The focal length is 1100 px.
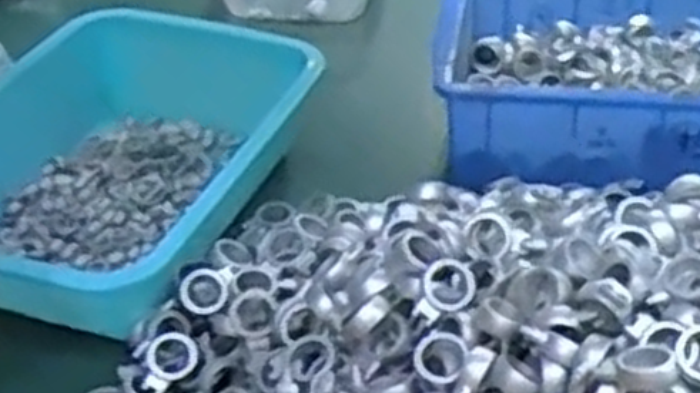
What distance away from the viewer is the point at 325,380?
555 mm

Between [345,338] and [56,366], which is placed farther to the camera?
[56,366]

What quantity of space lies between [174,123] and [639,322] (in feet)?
1.62

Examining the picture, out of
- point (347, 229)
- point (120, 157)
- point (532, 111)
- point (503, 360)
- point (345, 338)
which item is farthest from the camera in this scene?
point (120, 157)

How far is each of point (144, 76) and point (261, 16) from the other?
199mm

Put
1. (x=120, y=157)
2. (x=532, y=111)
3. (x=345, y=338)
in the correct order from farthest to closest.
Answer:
(x=120, y=157), (x=532, y=111), (x=345, y=338)

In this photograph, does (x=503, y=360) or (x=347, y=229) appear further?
(x=347, y=229)

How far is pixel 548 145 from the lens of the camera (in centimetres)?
76.3

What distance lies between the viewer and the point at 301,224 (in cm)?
70.1

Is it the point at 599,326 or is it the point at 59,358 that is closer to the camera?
the point at 599,326

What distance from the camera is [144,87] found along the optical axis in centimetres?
88.9

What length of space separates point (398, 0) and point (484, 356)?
0.59 meters

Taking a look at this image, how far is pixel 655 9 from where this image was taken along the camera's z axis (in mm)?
834

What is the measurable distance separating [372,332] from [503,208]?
11.6cm

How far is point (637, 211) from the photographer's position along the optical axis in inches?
22.75

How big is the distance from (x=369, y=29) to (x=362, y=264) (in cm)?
45.5

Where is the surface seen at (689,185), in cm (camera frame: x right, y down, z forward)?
(18.4, -0.6, 58.2)

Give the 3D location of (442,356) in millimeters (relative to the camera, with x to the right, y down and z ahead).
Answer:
(44, 76, 519)

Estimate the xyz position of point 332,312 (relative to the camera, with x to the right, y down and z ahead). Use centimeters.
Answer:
(-0.9, 6.2, 58.9)

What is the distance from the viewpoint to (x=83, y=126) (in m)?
0.89

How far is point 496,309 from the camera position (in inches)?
20.97

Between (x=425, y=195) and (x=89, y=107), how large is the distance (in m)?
0.33

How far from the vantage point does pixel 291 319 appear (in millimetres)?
611
